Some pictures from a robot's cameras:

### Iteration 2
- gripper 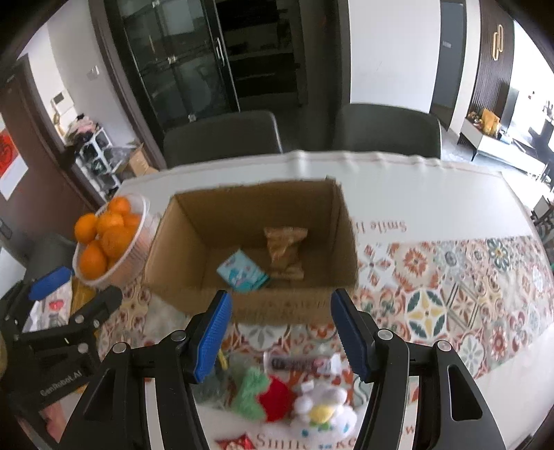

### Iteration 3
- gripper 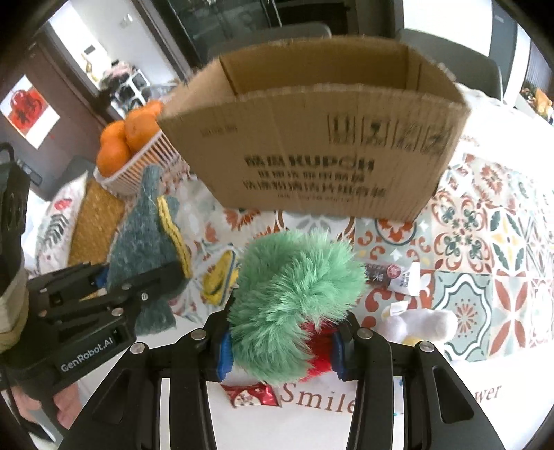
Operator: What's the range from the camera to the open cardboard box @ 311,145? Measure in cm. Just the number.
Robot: 13.8
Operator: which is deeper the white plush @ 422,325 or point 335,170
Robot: point 335,170
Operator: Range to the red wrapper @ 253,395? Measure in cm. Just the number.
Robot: 16.2
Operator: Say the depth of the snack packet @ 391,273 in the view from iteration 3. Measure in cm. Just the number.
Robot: 17.8
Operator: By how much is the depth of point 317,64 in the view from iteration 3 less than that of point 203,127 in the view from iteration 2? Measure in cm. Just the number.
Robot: 35.2
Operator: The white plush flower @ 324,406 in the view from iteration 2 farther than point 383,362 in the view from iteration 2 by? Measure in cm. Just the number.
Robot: 12.5
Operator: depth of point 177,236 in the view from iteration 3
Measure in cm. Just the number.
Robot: 12.4
